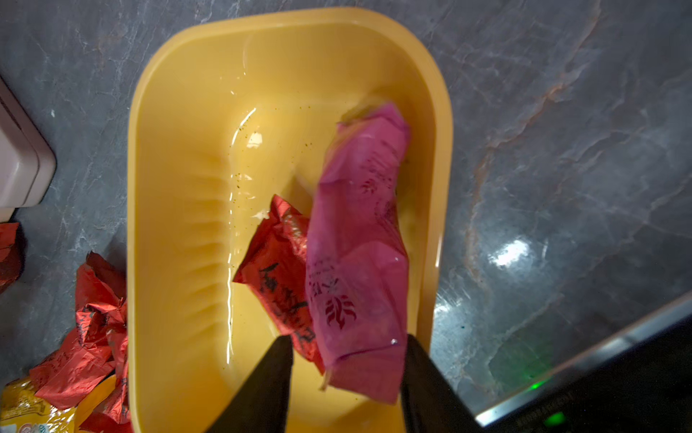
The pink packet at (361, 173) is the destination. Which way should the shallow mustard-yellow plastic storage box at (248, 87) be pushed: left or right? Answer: right
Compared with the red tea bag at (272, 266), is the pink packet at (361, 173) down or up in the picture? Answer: up
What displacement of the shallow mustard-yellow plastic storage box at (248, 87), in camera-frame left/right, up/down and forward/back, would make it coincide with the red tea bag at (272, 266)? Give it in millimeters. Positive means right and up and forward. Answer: [+24, -107, -29]
